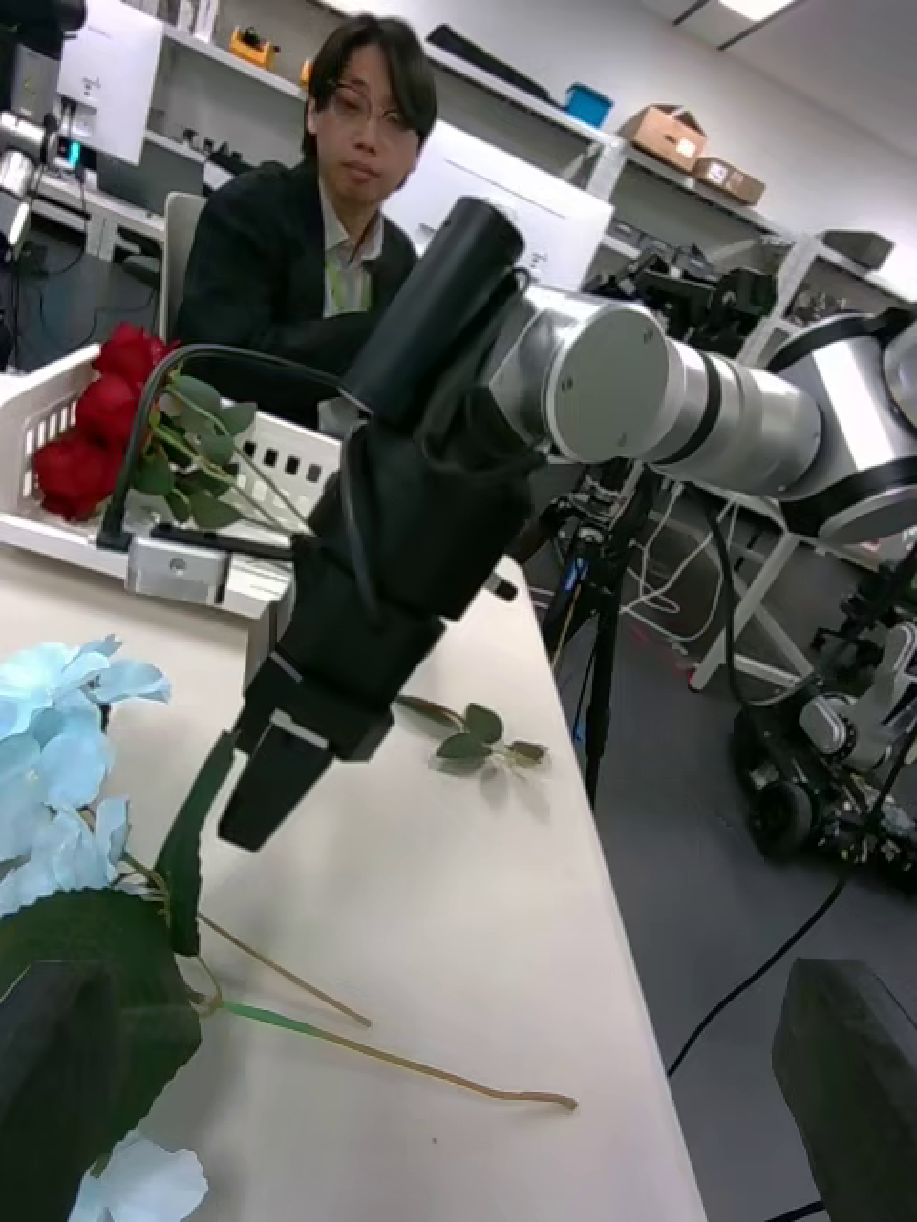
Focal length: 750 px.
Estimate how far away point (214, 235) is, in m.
1.057
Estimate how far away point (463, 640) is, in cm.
79.9
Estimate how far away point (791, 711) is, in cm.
236.8
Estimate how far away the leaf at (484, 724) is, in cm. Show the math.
Physical span: about 3.7 cm
Edge pixels: (464, 714), (502, 733)
Span in pixels = sqrt((502 - 464)^2 + (733 - 714)^2) = 42 px
Distance from the camera = focal length * physical span / span in pixels = 750 * 3.7 / 42 = 66.1 cm
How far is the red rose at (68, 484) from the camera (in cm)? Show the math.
Physical span: about 7.4 cm
Edge pixels: (54, 512), (91, 439)
Span in pixels = sqrt((91 - 54)^2 + (512 - 439)^2) = 82 px
Distance from the camera = focal length * physical span / span in pixels = 750 * 7.4 / 82 = 67.7 cm
